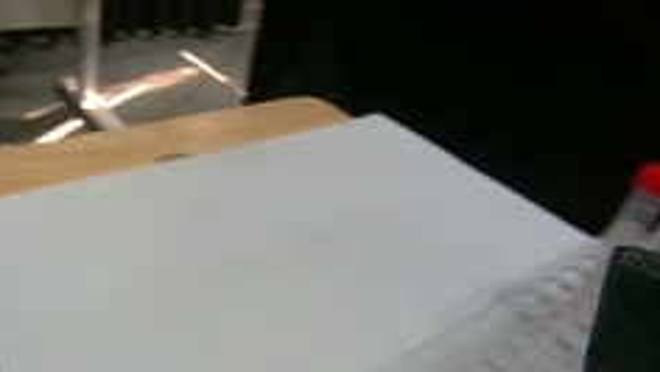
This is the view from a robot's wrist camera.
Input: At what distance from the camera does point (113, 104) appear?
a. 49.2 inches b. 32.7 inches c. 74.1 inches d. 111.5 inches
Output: c. 74.1 inches
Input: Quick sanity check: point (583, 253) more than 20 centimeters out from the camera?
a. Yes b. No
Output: a. Yes
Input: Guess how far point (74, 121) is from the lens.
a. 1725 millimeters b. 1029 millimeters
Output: a. 1725 millimeters
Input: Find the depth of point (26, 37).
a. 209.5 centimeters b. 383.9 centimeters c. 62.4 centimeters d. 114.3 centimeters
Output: a. 209.5 centimeters
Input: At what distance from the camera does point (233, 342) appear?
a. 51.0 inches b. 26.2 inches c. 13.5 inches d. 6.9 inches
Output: c. 13.5 inches
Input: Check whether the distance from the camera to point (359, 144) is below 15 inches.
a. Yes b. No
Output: b. No
